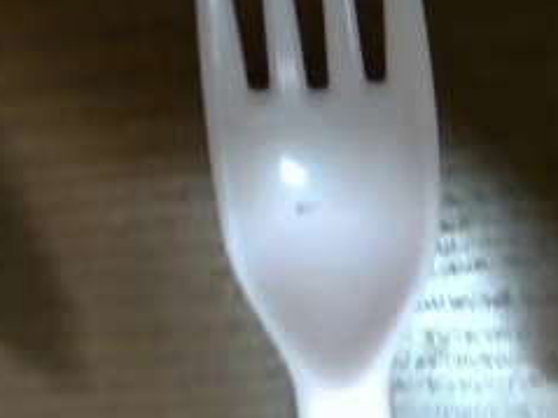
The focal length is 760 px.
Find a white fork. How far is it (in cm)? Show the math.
Position in the image: (318, 152)
Edge pixels: (236, 275), (433, 252)
Span in pixels = √((433 − 236)² + (275 − 252)²) = 198 px
Real span ≈ 2.3 cm
Depth = focal length × real span ÷ span in pixels = 760 × 2.3 ÷ 198 = 8.8 cm
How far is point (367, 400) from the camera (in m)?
0.102
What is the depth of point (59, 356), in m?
0.102
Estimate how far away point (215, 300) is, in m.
0.098
